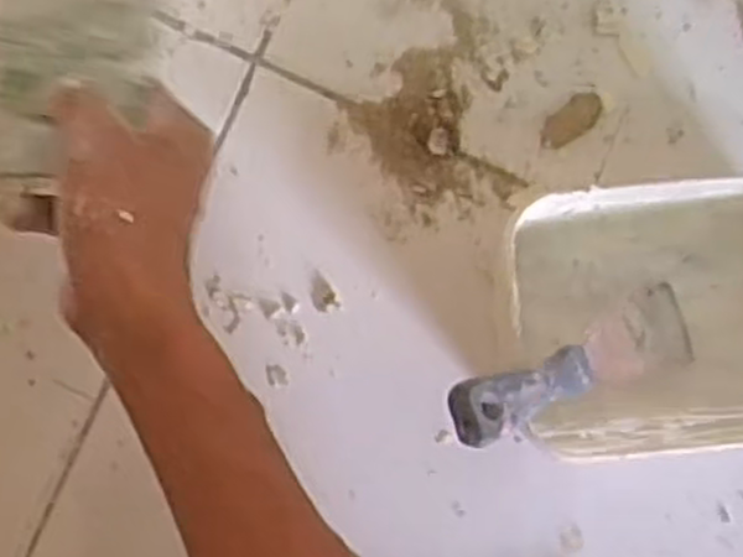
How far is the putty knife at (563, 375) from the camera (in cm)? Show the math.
Opposite edges: (449, 417), (683, 318)
Physical size parallel to the image plane ≈ 13.0 cm
Apparent size = sqrt((683 - 449)^2 + (417 - 318)^2) = 254 px
Focal length ≈ 990 px
Distance from the camera = focal length * physical size / apparent size = 990 * 13.0 / 254 = 50.7 cm
